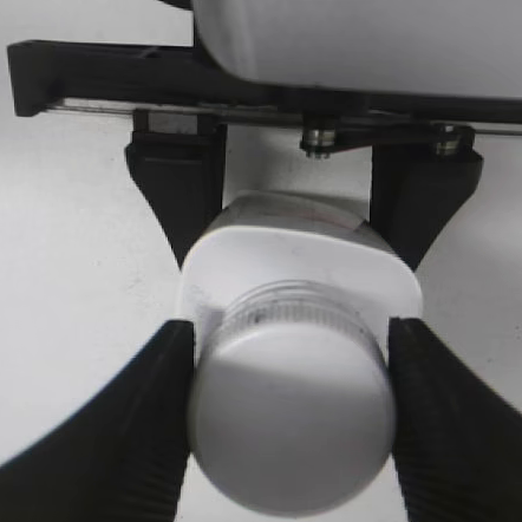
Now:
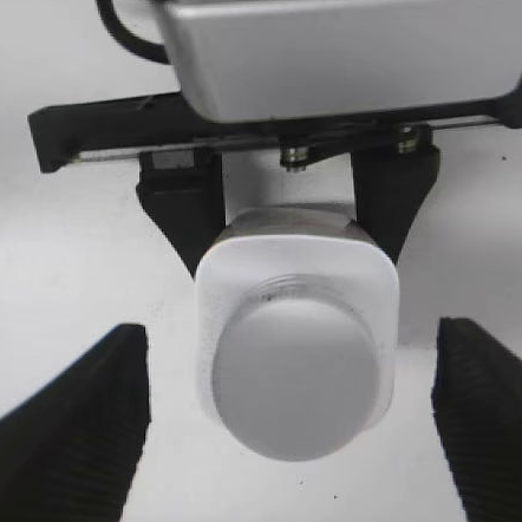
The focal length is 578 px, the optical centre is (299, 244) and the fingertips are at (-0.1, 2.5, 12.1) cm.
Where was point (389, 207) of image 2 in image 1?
[415, 214]
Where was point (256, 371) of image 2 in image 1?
[247, 400]
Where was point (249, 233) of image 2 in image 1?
[254, 222]
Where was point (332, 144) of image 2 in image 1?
[358, 133]
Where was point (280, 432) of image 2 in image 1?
[264, 482]
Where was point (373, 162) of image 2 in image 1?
[405, 160]
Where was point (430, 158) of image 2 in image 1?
[472, 166]
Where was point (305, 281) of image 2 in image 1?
[316, 292]
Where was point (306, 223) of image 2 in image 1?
[318, 220]
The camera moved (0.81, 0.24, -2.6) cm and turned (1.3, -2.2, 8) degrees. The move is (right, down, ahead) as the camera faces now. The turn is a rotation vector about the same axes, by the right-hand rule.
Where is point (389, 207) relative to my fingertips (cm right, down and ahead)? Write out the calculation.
Same point in image 1: (415, 214)
Lens distortion: small
With the camera's turn undone = (415, 214) rotated by (-1.3, 2.2, -8) degrees = (434, 209)
Shift in x = 434 - 389 = 45 px
Pixels from centre = 434 - 299 = 135 px
Depth = (focal length * move right - pixels from centre * move ahead) / shift = (578 * 0.81 - 135 * (-2.6)) / 45 = (468.18 - (-351)) / 45 = 819.18 / 45 = 18.2 cm
Right of the camera = (x - centre x) * depth / focal length = (389 - 299) * 18.2 / 578 = 2.8 cm
Down from the camera = (y - centre y) * depth / focal length = (207 - 244) * 18.2 / 578 = -1.2 cm
From the fingertips = (right, down, depth) - fingertips = (2.8, -1.2, 18.2) - (-0.1, 2.5, 12.1) = (2.9, -3.7, 6.1) cm
Is that point where the fingertips would close? no
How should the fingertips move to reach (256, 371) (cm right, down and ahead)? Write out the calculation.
Same point in image 1: (247, 400)
Lens distortion: small
With the camera's turn undone = (247, 400) rotated by (-1.3, 2.2, -8) degrees = (292, 418)
Shift in y = 418 - 371 = 47 px
Pixels from centre = 418 - 244 = 174 px
Depth = (focal length * move down - pixels from centre * move ahead) / shift = (578 * 0.24 - 174 * (-2.6)) / 47 = (138.72 - (-452.4)) / 47 = 591.12 / 47 = 12.6 cm
Right of the camera = (x - centre x) * depth / focal length = (256 - 299) * 12.6 / 578 = -0.9 cm
Down from the camera = (y - centre y) * depth / focal length = (371 - 244) * 12.6 / 578 = 2.8 cm
From the fingertips = (right, down, depth) - fingertips = (-0.9, 2.8, 12.6) - (-0.1, 2.5, 12.1) = (-0.8, 0.3, 0.5) cm
Is that point where the fingertips would close? yes
